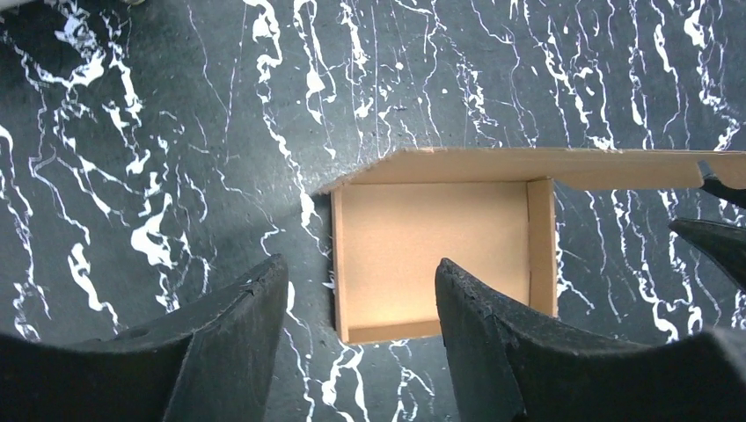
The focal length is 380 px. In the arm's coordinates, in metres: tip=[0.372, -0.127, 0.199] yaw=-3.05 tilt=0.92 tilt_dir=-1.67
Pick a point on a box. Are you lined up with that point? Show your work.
Box: at (457, 204)
Spot straight below the gripper: (310, 238)
Gap right in the image: about 0.137 m
Gap up in the image: about 0.031 m
Image right, in the arm's axes = (cos(yaw), sin(yaw)) = (cos(-3.05), sin(-3.05)) = (-0.996, -0.091)
Image up, in the arm's axes = (-sin(yaw), cos(yaw)) = (0.091, -0.996)
Move = gap right * image right + gap up * image up = 0.137 * (-0.996, -0.091) + 0.031 * (0.091, -0.996) = (-0.134, -0.043) m
New position = tip + move = (0.372, -0.127) + (-0.134, -0.043) = (0.238, -0.170) m
Distance to move = sqrt((-0.134)^2 + (-0.043)^2) = 0.141 m
Lined up (within 0.02 m)? 0.141 >= 0.02, so no
